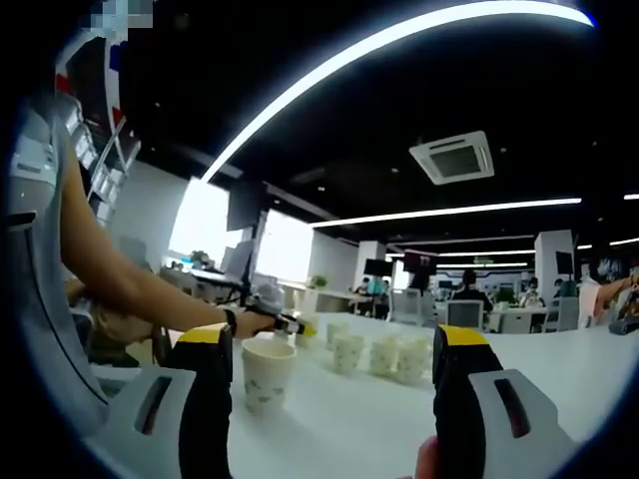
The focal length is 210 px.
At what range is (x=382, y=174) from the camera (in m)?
3.32

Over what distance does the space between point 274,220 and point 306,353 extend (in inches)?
221.24

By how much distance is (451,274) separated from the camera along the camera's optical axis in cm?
620.3

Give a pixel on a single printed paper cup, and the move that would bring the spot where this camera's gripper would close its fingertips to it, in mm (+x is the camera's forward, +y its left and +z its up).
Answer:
(267, 374), offset (72, 84, -111)

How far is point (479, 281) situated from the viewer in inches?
214.41

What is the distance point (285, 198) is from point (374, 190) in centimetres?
221.1

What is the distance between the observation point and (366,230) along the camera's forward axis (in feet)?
20.55

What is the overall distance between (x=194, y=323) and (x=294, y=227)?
595.7 centimetres

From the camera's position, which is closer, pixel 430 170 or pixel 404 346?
pixel 404 346

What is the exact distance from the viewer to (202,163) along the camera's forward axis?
374.2 centimetres

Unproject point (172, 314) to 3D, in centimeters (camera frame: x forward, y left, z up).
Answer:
(30.5, 30.6, -16.0)

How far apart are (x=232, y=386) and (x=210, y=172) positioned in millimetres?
4372

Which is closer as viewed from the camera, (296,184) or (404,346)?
(404,346)

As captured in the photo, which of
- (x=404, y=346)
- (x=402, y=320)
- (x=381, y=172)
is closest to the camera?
(x=404, y=346)

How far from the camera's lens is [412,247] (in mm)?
6512

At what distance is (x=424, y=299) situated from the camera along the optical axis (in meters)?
2.08

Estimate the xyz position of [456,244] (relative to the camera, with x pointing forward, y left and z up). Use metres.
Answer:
(5.608, -3.886, -0.368)

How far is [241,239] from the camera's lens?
16.383ft
